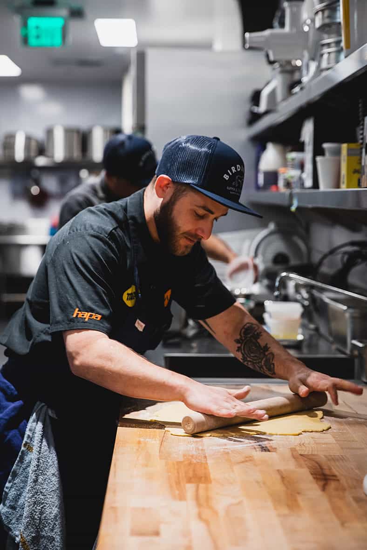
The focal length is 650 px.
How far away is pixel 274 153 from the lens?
349 centimetres

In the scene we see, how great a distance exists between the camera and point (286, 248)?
369 centimetres

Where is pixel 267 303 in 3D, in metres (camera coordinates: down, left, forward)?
(0.12, -0.35, 2.72)

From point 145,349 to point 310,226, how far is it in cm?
227

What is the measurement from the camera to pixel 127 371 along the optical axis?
149 cm

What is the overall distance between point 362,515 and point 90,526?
936 millimetres

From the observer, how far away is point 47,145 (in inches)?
315

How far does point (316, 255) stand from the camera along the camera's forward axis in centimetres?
376

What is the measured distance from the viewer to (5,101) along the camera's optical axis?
27.8 ft

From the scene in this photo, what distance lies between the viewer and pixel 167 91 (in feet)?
13.4

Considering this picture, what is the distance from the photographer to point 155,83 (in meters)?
4.08

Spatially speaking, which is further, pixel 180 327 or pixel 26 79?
pixel 26 79

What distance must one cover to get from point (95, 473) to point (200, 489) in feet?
2.11

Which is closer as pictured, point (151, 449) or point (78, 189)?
point (151, 449)

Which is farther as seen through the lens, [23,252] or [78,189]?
[23,252]

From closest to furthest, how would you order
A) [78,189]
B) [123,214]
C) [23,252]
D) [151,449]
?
[151,449], [123,214], [78,189], [23,252]

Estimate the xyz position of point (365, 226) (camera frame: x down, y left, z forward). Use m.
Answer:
(-0.20, -0.73, 2.62)

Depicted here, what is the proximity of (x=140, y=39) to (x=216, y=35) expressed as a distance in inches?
83.7

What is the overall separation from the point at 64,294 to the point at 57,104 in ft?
24.3

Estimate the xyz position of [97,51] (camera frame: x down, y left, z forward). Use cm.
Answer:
(-229, 88, 668)

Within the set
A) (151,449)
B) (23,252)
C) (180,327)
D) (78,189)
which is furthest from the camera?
(23,252)

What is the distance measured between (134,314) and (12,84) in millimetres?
7454

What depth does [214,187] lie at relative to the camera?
160cm
